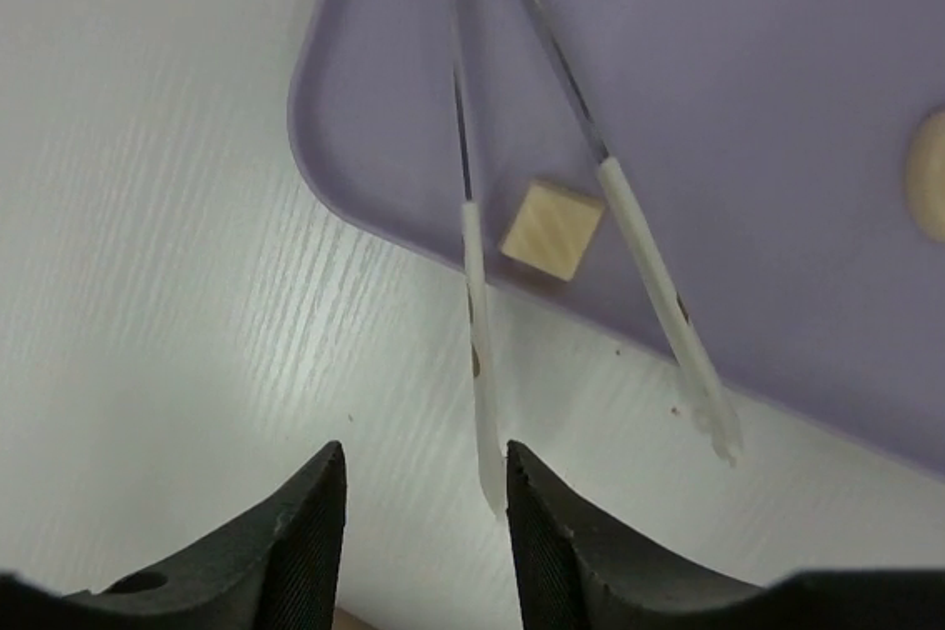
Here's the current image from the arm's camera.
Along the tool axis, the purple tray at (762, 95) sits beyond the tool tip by 0.10 meters.
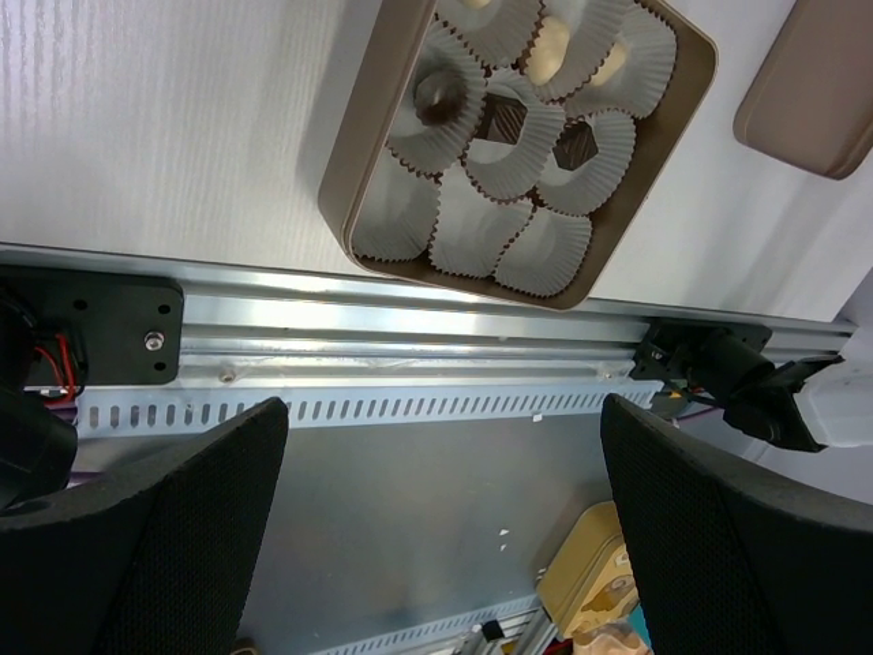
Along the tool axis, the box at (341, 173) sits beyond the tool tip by 0.17 meters.
